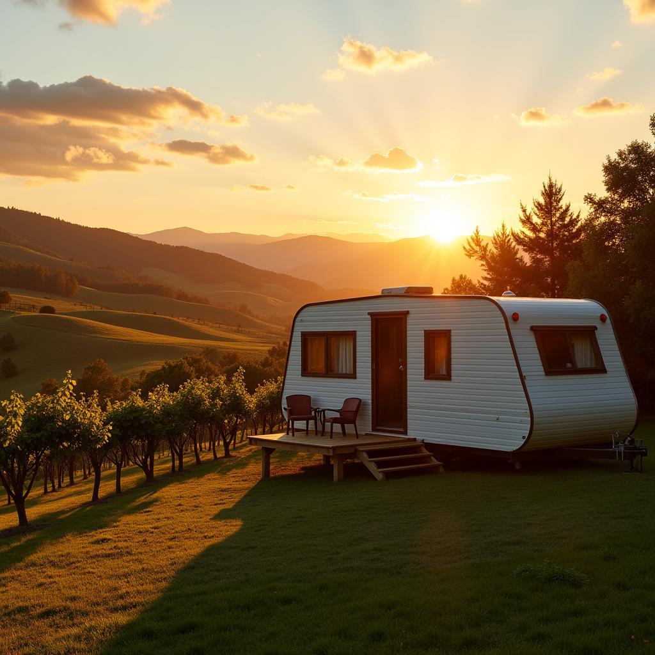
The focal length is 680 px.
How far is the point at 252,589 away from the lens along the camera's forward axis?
6324 millimetres

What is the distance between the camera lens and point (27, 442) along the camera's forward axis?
37.4 ft

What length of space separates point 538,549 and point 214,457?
46.7 feet

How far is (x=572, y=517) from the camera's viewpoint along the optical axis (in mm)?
8273

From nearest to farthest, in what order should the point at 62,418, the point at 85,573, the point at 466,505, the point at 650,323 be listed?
the point at 85,573 < the point at 466,505 < the point at 62,418 < the point at 650,323

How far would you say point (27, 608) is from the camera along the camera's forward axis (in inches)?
255

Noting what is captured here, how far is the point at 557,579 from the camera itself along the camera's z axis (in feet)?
19.1

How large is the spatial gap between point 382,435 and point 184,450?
17.5 metres

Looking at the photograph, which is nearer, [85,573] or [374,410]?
[85,573]

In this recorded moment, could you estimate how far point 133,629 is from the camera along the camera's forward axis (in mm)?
5520

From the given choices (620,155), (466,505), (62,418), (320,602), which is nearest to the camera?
(320,602)

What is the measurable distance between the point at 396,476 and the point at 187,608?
7.50 m

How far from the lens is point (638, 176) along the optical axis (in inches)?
1053

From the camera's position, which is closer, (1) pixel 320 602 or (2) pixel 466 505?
(1) pixel 320 602

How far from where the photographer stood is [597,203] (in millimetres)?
27844

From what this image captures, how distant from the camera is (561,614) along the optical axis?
522 centimetres

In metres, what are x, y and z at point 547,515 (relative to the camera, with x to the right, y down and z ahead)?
(2.73, 2.33, 8.48)

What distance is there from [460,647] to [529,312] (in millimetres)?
8460

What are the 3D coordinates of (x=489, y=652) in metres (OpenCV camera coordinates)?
(1.11, 2.22, 4.68)

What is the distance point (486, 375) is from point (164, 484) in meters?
7.88

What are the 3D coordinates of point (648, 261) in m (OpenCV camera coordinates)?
(11.07, -2.26, 23.61)

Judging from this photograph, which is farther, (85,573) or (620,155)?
(620,155)

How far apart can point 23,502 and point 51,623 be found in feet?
21.5
